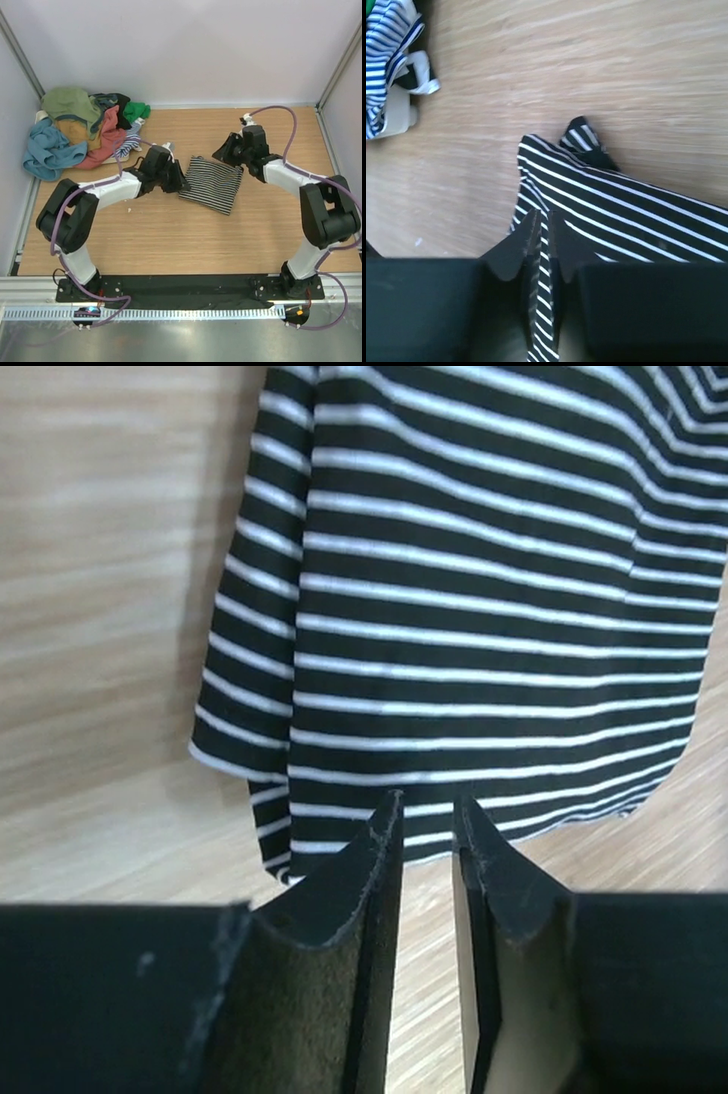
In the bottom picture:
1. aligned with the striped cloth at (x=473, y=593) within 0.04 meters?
Yes.
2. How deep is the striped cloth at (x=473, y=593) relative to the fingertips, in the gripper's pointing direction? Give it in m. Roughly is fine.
0.06 meters.
